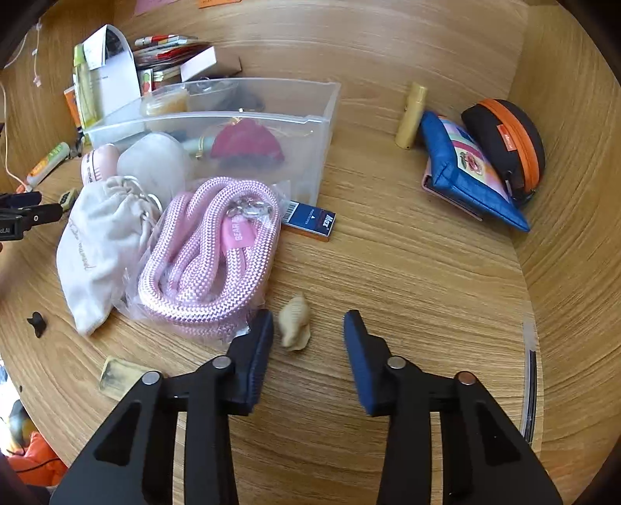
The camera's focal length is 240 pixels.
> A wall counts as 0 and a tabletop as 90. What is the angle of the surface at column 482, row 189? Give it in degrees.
57
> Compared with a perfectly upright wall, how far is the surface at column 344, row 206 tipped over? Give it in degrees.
90
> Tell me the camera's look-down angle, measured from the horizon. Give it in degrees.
50
